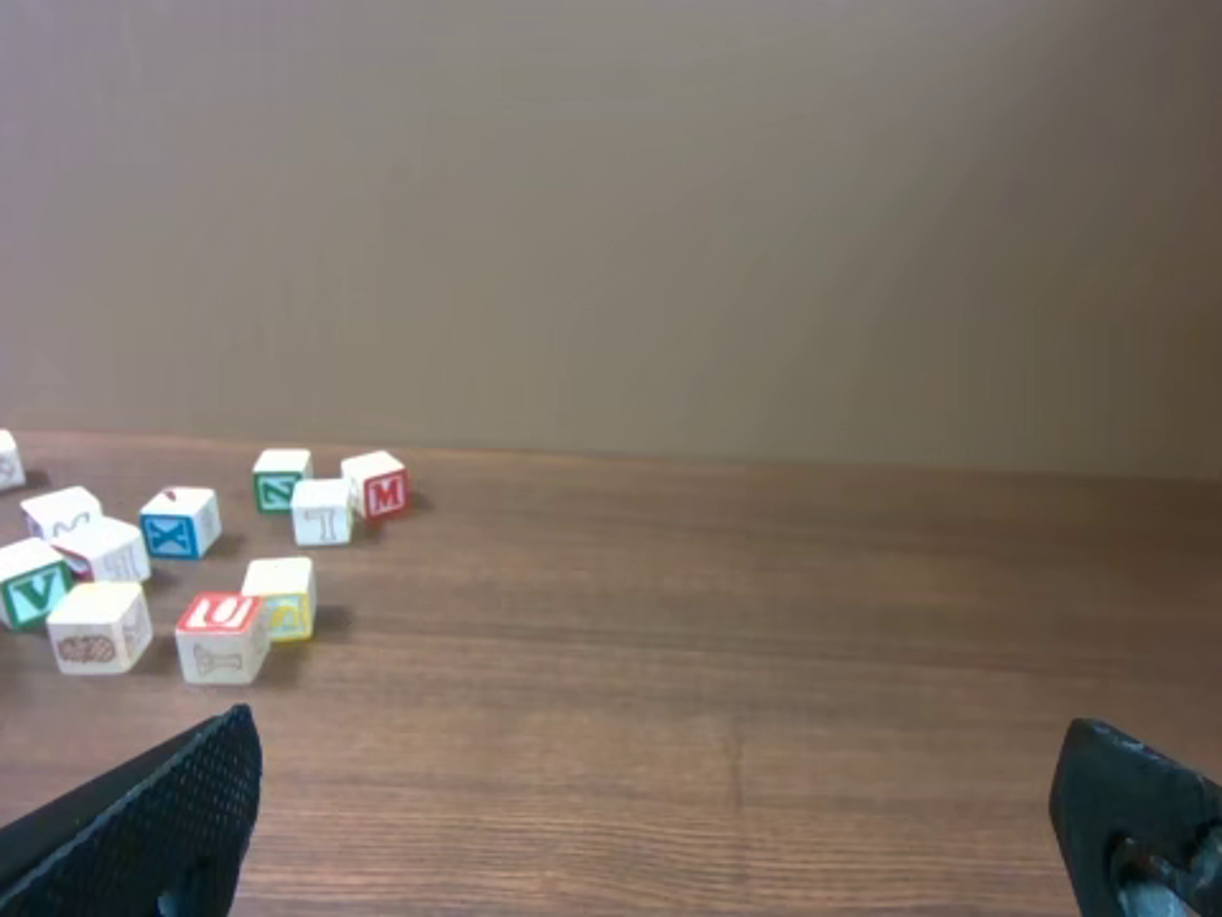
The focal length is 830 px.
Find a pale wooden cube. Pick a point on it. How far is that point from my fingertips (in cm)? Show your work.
Where the fingertips would meet: pixel (654, 759), depth ≈ 9.5 cm
Pale wooden cube: pixel (100, 632), depth ≈ 36.9 cm
Forward = object depth - fingertip depth = 36.9 - 9.5 = 27.4 cm
Right of the fingertips ≈ -25.1 cm
Down from the fingertips ≈ 4.5 cm
Total distance = sqrt(forward^2 + right^2 + down^2) = sqrt(27.4^2 + (-25.1)^2 + 4.5^2) = 37.4 cm
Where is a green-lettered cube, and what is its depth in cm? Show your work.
Position in the image: (21, 574)
Edges: (13, 544), (39, 621)
Size in the image = sqrt((39 - 13)^2 + (621 - 544)^2) = 81 px
Real size ≈ 4.1 cm
Depth = focal length * real size / size in the image = 830 * 4.1 / 81 = 42.0 cm
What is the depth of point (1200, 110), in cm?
56.6
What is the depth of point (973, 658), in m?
0.44
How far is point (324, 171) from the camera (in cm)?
55.3
